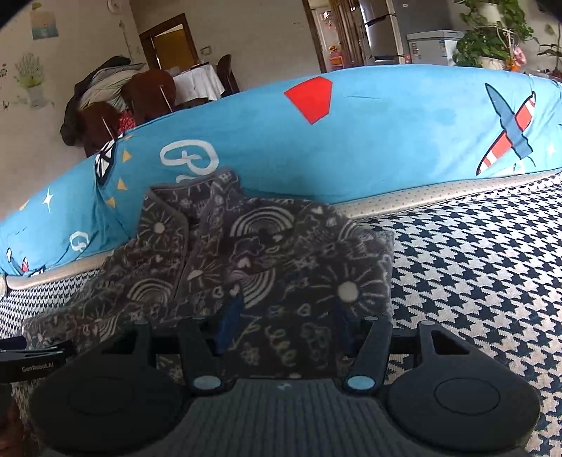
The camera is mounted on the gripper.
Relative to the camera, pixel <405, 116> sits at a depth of 27.1 cm.
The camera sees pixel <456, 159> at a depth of 27.9 cm.
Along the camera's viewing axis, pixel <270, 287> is 21.9 cm out.
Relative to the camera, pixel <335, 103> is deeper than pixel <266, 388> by 22.2 cm.
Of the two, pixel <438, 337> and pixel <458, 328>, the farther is pixel <458, 328>.
